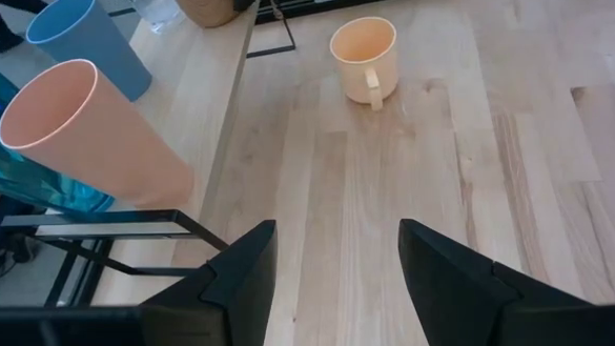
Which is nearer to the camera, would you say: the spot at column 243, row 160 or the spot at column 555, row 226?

the spot at column 555, row 226

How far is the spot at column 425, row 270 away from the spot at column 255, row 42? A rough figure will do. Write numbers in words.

sixty-five centimetres

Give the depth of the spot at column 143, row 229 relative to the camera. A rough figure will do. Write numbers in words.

thirty-one centimetres

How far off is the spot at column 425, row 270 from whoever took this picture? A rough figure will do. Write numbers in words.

nine centimetres

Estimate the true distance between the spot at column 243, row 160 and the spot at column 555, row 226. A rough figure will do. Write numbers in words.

forty centimetres

